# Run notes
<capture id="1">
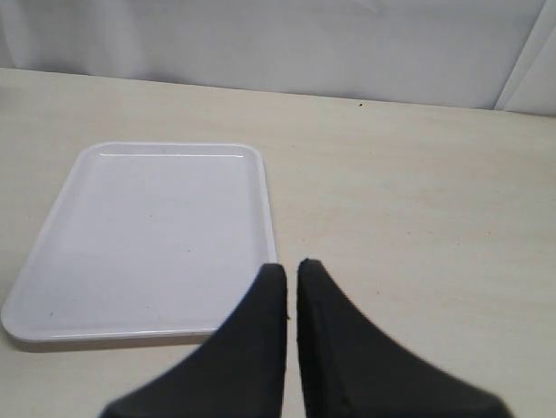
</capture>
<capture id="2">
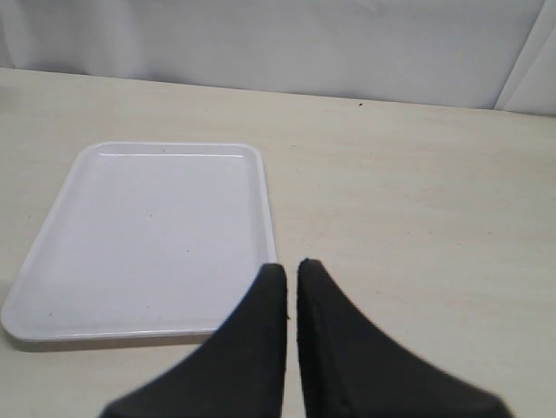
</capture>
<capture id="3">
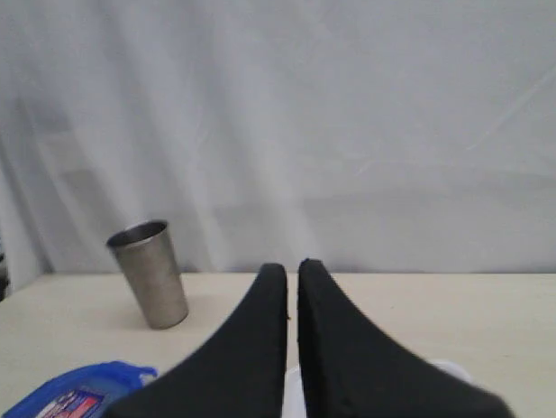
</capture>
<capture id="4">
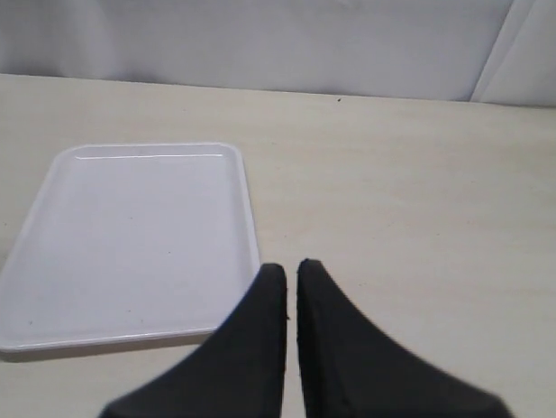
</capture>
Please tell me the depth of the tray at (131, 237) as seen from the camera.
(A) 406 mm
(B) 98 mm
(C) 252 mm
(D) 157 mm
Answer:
(A)
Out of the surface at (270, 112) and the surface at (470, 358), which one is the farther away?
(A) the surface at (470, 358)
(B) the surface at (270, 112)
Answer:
(B)
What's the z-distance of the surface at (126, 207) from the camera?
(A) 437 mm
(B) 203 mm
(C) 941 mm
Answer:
(A)
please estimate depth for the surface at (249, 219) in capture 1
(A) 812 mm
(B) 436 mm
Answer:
(B)
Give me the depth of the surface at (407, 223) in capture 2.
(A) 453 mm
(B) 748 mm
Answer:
(A)
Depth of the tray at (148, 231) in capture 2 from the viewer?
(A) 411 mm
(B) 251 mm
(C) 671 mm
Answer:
(A)
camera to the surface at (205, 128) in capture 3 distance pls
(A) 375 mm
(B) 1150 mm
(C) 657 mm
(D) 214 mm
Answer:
(C)
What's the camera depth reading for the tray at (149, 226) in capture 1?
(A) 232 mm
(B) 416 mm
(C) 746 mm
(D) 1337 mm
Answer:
(B)
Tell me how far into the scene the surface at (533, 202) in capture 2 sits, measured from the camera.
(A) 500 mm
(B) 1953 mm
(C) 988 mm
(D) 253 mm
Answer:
(A)
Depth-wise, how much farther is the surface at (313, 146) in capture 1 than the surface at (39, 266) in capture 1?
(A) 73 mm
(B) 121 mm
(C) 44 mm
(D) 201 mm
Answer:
(D)
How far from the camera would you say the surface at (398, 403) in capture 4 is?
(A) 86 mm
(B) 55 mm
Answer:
(B)
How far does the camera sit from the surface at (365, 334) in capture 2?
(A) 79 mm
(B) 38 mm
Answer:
(A)
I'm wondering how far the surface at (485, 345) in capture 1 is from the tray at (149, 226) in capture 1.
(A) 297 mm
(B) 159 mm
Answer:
(A)
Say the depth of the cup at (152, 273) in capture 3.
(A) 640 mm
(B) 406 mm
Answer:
(A)
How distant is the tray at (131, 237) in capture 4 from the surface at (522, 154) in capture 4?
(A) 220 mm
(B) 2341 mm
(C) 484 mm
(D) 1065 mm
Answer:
(C)
